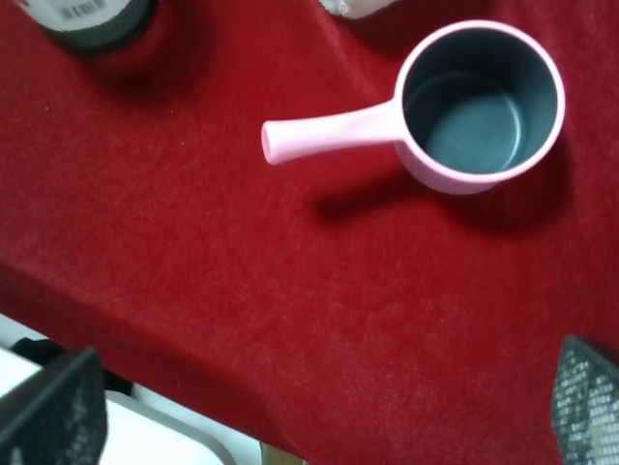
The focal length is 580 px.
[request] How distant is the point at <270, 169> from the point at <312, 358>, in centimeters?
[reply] About 12.0 cm apart.
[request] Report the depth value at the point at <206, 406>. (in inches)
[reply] The point at <206, 406> sits about 13.9 in away.
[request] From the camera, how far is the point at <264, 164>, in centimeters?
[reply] 36.6 cm.
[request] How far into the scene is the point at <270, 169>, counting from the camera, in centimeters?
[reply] Estimated at 36.5 cm.
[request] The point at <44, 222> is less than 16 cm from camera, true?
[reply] no
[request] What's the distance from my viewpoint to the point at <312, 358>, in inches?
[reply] Close to 13.8 in.
